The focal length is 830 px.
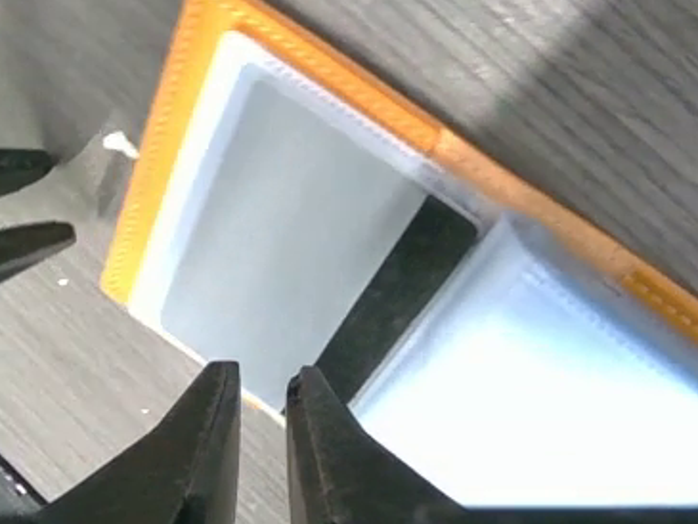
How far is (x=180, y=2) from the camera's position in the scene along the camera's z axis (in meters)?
0.17

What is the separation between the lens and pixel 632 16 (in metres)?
0.14

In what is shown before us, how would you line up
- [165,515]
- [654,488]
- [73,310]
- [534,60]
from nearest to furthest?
[165,515], [534,60], [654,488], [73,310]

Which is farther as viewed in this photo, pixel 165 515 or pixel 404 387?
pixel 404 387

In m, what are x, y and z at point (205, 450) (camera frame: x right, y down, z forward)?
(-0.018, 0.023, 0.099)

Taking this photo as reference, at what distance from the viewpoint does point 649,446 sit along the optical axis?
0.522 ft

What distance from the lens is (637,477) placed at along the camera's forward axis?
166 millimetres

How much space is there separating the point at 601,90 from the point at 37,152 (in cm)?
14.2

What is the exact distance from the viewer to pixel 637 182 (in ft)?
0.49

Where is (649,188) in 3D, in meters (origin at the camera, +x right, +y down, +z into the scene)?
(0.052, -0.013, 0.148)

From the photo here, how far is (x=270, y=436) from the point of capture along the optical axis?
23.7cm

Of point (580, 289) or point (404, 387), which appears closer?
point (580, 289)

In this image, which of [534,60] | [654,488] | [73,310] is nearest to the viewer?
[534,60]

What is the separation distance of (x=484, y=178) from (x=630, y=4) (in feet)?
0.13

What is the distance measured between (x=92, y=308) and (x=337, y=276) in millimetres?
101

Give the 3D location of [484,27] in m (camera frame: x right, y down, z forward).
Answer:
(0.023, -0.041, 0.147)

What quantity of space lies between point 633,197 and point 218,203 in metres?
0.09

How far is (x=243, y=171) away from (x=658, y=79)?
0.275 feet

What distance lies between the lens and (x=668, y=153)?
0.14m

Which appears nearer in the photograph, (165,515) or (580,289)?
(165,515)

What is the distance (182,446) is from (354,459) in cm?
2.1

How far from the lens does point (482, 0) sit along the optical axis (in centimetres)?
14.5

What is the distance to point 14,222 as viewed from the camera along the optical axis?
24.4 centimetres
